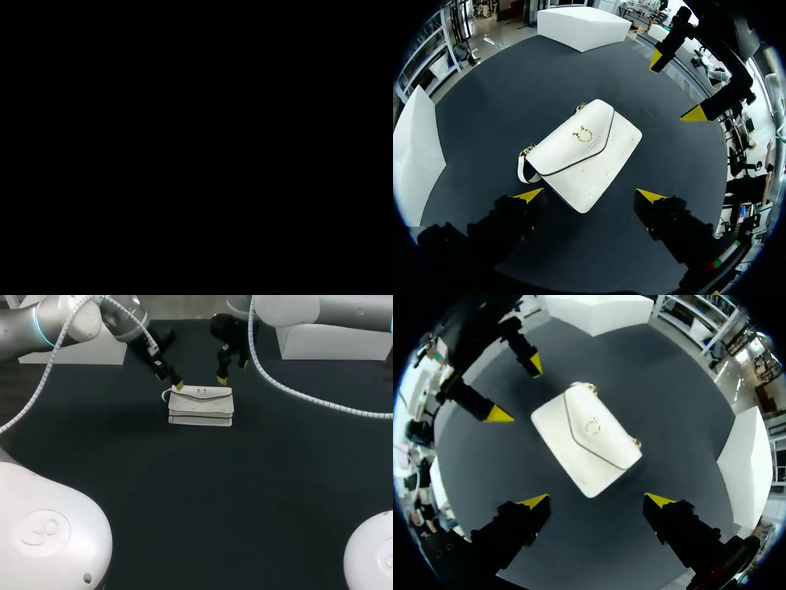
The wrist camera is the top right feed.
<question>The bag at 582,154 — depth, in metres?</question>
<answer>Roughly 0.215m.</answer>
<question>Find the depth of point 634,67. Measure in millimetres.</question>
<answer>Roughly 463mm.</answer>
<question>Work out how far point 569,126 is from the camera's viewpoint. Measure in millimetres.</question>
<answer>Roughly 232mm.</answer>
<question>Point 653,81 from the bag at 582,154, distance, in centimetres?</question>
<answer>Roughly 47.9cm.</answer>
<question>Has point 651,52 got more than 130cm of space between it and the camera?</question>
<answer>Nope.</answer>
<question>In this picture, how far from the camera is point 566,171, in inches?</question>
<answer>Roughly 7.9in.</answer>
